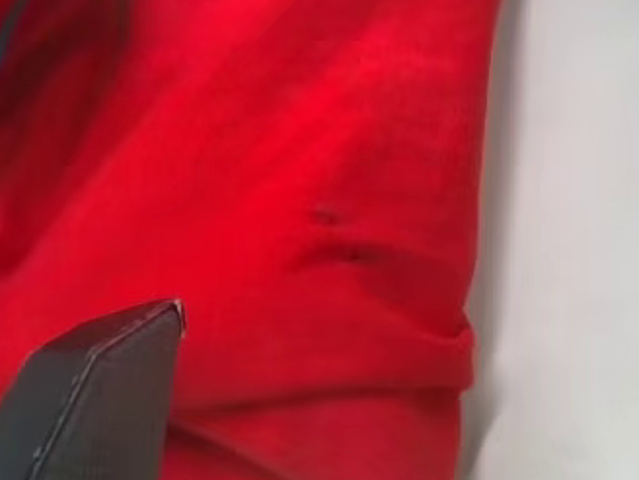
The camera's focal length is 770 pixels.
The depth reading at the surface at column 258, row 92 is 17.2cm.
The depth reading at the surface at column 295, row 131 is 16.1cm.
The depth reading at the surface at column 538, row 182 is 15.9cm.
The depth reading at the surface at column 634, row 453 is 12.6cm.
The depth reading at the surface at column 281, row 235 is 14.6cm.
